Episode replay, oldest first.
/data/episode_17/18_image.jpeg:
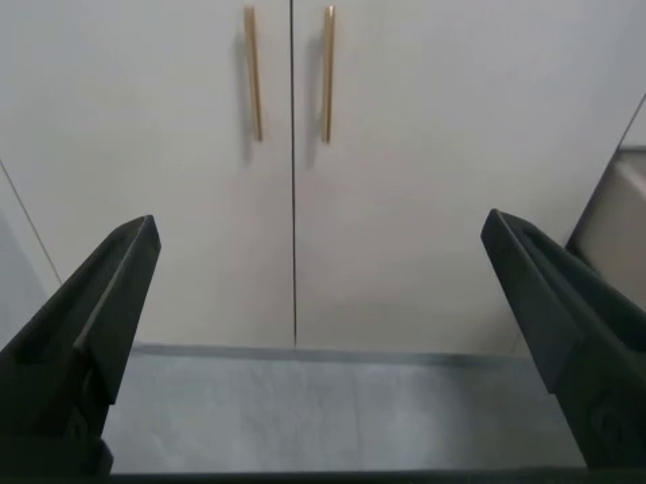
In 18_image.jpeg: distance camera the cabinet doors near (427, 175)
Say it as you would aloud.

Fifty-eight centimetres.

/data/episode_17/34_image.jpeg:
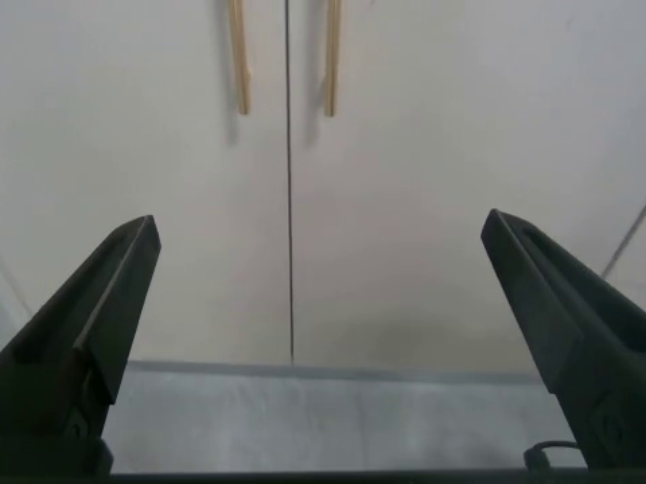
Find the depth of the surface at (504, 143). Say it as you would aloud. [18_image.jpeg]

Fifty-five centimetres.

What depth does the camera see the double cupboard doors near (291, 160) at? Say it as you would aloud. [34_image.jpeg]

Forty-five centimetres.

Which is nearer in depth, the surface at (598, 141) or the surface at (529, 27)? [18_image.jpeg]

The surface at (529, 27).

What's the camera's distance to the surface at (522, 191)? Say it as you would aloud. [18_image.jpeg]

Sixty centimetres.

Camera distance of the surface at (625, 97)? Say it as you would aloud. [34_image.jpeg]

Forty-two centimetres.

